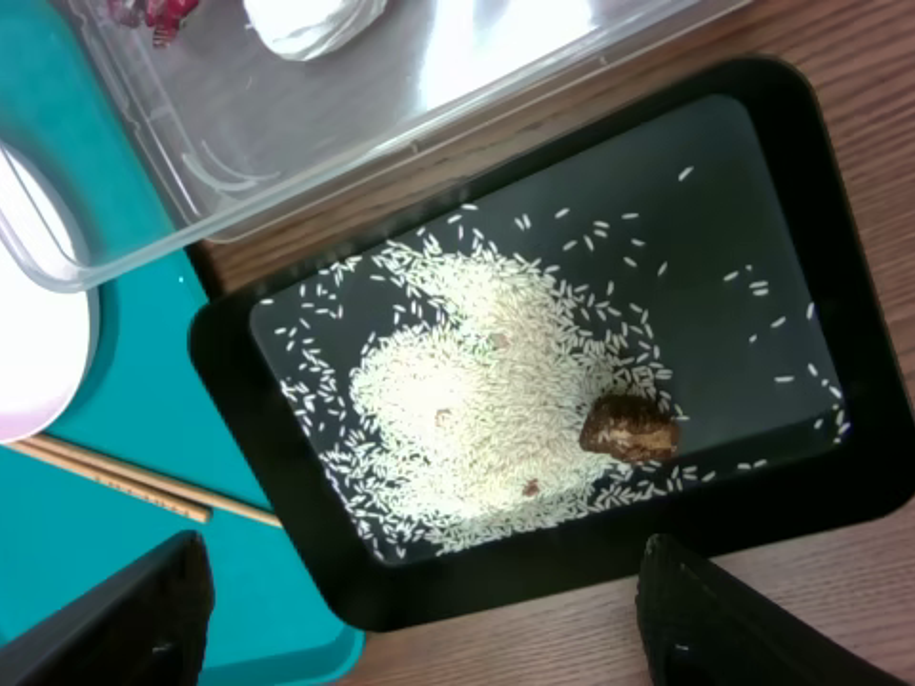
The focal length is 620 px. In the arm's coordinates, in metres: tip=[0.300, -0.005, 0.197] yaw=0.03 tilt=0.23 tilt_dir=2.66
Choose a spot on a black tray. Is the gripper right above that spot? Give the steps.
Black tray: at (832, 484)
Going straight down, the gripper lands at: (512, 282)
Offset right in the image ≈ 0.144 m
Offset up in the image ≈ -0.078 m
Image right, in the arm's axes = (cos(yaw), sin(yaw)) = (cos(0.03), sin(0.03)) = (1.000, 0.030)
Image up, in the arm's axes = (-sin(yaw), cos(yaw)) = (-0.030, 1.000)
Move = offset right · image right + offset up · image up = 0.144 · (1.000, 0.030) + (-0.078) · (-0.030, 1.000) = (0.146, -0.074) m
Goal = tip + move = (0.300, -0.005) + (0.146, -0.074) = (0.446, -0.079) m
Distance to move = √(0.146² + (-0.074)²) = 0.164 m
Lined up (within 0.02 m)? 0.164 ≥ 0.02, so no
